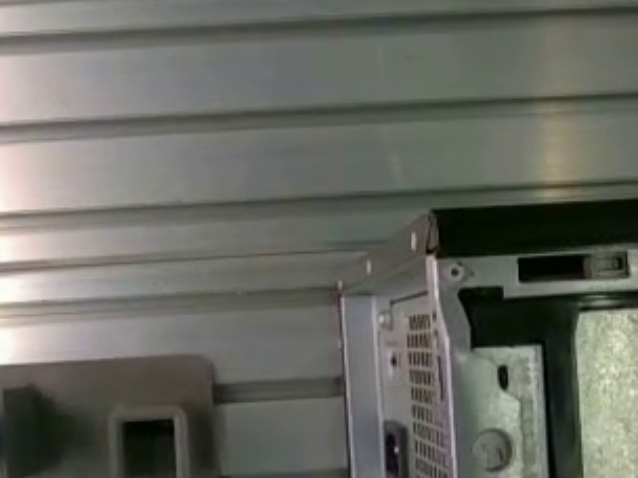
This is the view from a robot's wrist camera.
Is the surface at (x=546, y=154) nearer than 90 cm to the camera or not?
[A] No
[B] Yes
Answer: B
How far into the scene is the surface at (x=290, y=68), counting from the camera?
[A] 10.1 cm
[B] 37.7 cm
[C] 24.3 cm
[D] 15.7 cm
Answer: B
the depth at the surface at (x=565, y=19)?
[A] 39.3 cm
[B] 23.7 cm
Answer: A
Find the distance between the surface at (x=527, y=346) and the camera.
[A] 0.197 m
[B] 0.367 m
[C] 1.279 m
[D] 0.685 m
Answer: A
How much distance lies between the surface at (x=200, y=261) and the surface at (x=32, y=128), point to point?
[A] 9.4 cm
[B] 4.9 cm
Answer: A
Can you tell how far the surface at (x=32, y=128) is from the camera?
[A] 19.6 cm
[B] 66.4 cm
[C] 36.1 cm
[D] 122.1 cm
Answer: C
